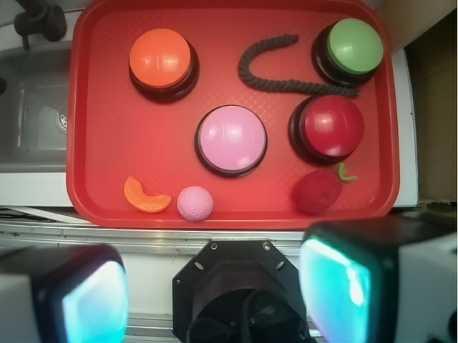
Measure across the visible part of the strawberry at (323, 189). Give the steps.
Physical span ≈ 4.1 cm
Edges: (308, 174), (335, 201)
Span in the image = sqrt((335 - 308)^2 + (201 - 174)^2) = 38 px
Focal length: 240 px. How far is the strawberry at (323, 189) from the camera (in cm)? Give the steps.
Depth = focal length * physical span / span in the image = 240 * 4.1 / 38 = 25.9 cm
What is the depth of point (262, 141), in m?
0.265
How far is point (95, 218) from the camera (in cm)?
27.8
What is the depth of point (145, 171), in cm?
28.9
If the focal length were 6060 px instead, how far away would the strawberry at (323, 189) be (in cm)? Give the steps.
Depth = focal length * physical span / span in the image = 6060 * 4.1 / 38 = 653.8 cm
